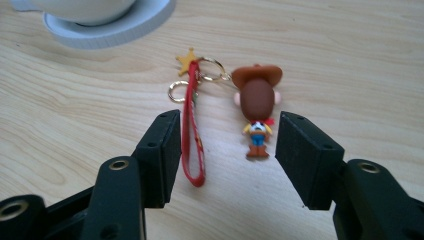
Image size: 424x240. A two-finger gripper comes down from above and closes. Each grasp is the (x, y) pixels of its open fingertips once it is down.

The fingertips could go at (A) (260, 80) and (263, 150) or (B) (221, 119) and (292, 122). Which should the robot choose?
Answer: B

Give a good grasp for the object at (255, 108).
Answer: [[225, 115], [291, 119]]

